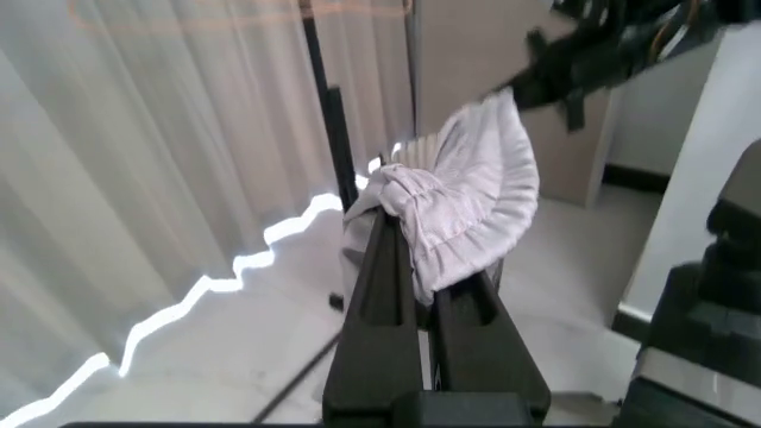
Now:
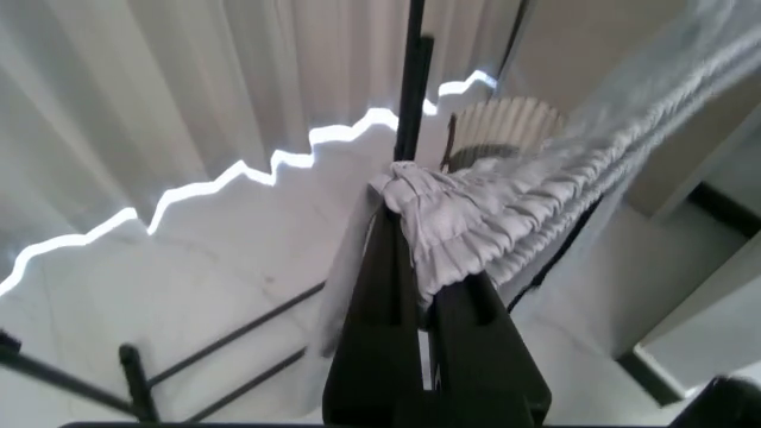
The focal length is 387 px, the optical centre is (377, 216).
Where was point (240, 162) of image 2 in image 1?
[204, 277]
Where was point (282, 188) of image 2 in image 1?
[250, 291]
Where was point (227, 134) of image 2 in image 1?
[185, 253]
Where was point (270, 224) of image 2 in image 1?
[247, 324]
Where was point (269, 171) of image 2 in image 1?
[233, 277]
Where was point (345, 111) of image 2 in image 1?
[290, 204]
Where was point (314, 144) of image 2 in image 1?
[271, 242]
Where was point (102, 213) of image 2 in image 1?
[68, 368]
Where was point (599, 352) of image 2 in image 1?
[594, 328]
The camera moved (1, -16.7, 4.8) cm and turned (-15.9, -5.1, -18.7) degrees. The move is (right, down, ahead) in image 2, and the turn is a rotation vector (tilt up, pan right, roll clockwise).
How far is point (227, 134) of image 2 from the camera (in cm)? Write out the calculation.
Match in image 1: (185, 253)
Lens distortion: small
Corrected for the turn = (185, 253) rotated by (15.9, 5.1, 18.7) degrees = (236, 89)
Parallax in y = 89 - 134 = -45 px
Pixels from centre = 89 - 216 = -127 px
Depth = (focal length * move down - pixels from centre * move ahead) / parallax = (387 * (-16.7) - (-127) * 4.8) / (-45) = (-6462.9 - (-609.6)) / (-45) = -5853.3 / (-45) = 130.1 cm
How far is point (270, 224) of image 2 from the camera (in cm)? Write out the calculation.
Match in image 1: (247, 324)
Lens distortion: small
Corrected for the turn = (247, 324) rotated by (15.9, 5.1, 18.7) degrees = (277, 175)
Parallax in y = 175 - 224 = -49 px
Pixels from centre = 175 - 216 = -41 px
Depth = (focal length * move down - pixels from centre * move ahead) / parallax = (387 * (-16.7) - (-41) * 4.8) / (-49) = (-6462.9 - (-196.8)) / (-49) = -6266.1 / (-49) = 127.9 cm
